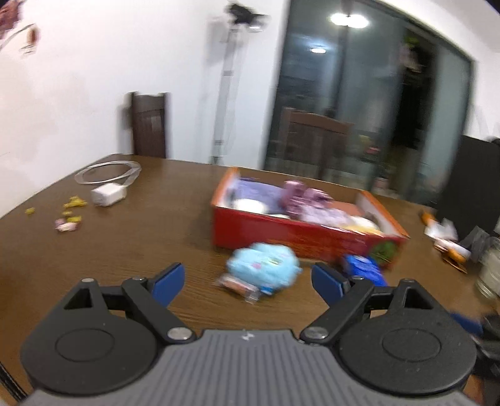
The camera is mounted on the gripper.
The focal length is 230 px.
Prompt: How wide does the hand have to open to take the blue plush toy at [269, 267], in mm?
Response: 86 mm

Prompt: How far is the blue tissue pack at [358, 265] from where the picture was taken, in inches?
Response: 12.7 in

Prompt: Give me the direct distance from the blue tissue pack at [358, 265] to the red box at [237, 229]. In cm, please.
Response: 19.5 cm

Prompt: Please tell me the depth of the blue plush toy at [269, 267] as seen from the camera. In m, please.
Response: 0.284 m

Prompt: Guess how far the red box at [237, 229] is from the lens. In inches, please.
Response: 13.4 in

